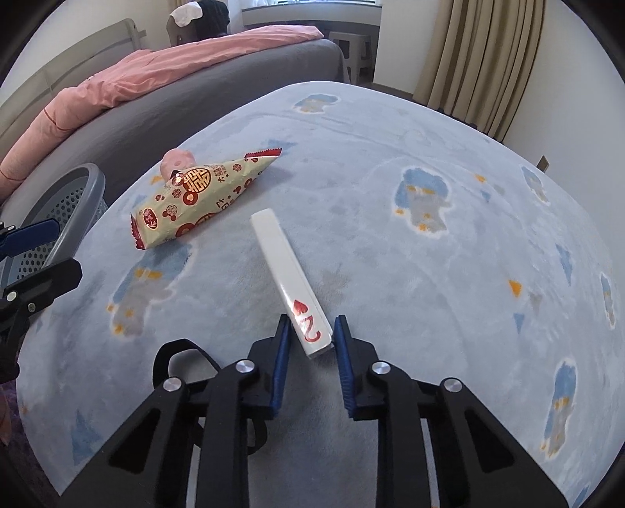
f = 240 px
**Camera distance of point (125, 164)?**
Approx. 32 cm.

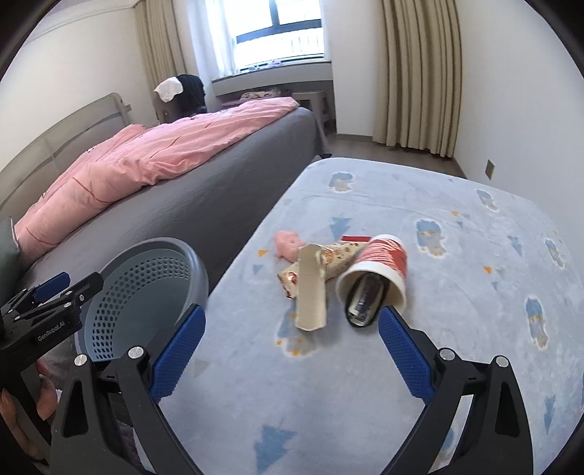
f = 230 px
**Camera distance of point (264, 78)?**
Approx. 183 cm.

